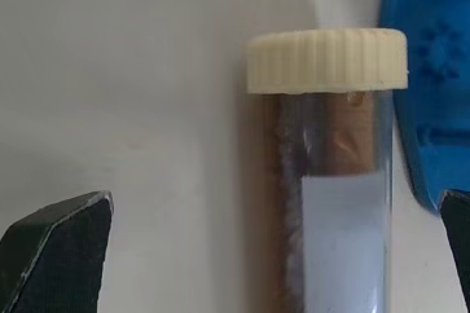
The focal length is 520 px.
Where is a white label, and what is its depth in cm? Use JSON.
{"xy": [345, 208], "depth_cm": 11.3}
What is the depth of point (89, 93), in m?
0.110
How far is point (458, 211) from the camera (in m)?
0.099
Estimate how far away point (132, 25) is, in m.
0.113
